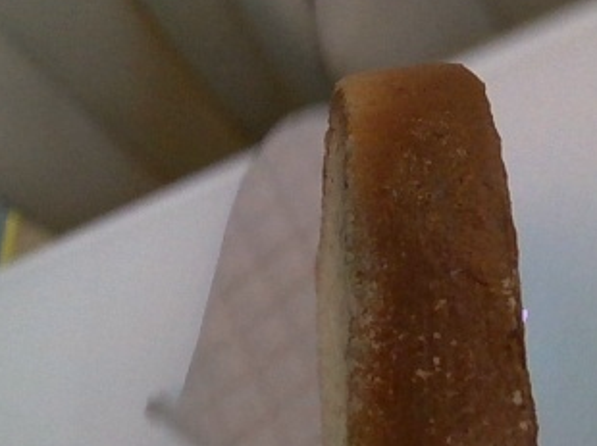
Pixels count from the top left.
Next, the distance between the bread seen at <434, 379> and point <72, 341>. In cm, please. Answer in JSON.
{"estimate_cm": 65.1}
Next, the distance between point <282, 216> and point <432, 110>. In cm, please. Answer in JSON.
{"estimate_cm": 46.2}
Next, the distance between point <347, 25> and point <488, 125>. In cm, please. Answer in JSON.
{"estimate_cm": 55.2}
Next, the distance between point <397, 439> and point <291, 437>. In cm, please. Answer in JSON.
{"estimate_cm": 40.2}
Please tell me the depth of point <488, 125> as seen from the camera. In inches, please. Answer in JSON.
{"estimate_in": 3.4}
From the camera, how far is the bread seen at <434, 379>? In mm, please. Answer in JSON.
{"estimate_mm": 69}
